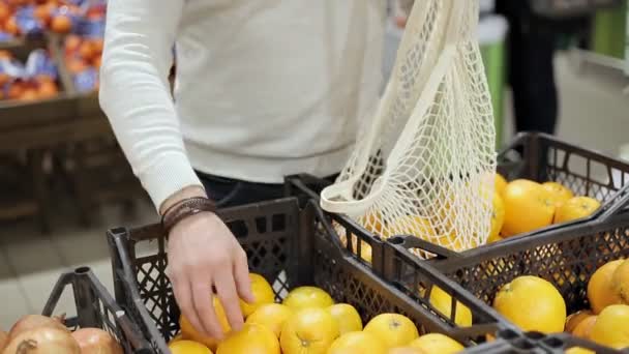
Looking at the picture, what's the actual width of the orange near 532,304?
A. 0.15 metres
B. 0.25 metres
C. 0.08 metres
C. 0.08 metres
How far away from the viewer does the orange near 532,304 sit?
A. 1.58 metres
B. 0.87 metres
A. 1.58 metres
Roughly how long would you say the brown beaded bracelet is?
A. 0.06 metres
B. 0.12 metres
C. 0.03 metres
A. 0.06 metres
